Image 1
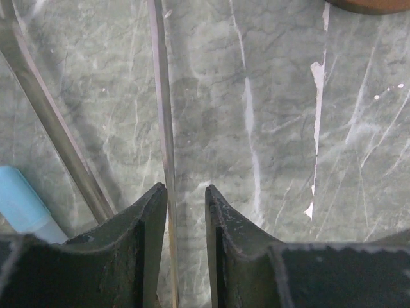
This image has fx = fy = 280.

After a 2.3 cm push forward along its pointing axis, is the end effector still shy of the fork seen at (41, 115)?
Yep.
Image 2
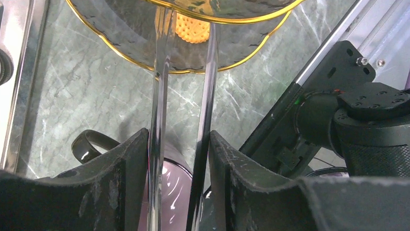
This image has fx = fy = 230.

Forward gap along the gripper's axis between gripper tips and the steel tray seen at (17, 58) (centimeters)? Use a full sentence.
The fingertips would draw even with the steel tray seen at (17, 58) after a forward move of 9.6 cm.
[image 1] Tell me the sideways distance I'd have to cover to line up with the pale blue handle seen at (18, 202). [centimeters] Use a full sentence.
Taken left-right from the claw, the pale blue handle seen at (18, 202) is located 10.7 cm left.
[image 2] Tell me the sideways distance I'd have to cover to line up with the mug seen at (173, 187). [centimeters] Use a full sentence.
I need to move sideways to line up with the mug seen at (173, 187), and the move is 0.5 cm left.
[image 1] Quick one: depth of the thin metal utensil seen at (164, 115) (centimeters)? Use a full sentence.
Along the camera's viewing axis, the thin metal utensil seen at (164, 115) is 16.7 cm out.
